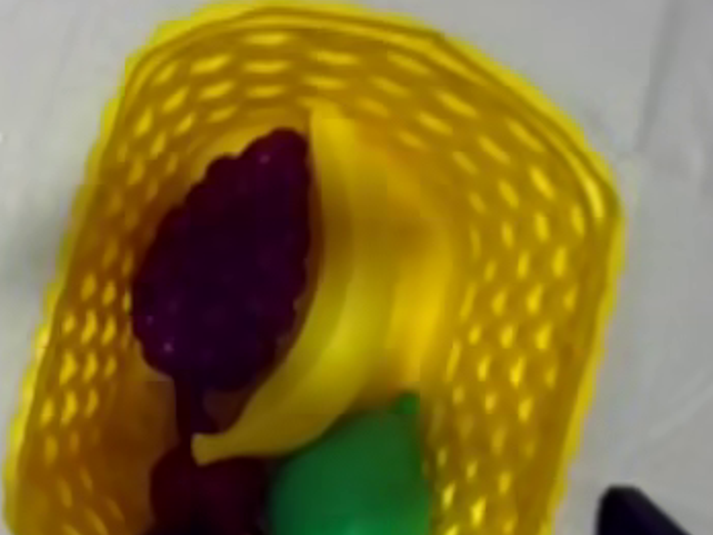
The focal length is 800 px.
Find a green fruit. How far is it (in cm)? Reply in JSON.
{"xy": [351, 488], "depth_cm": 28.8}
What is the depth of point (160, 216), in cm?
27.9
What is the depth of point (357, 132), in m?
0.321
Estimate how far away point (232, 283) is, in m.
0.279
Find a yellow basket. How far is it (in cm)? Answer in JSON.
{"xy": [265, 58], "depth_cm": 26.5}
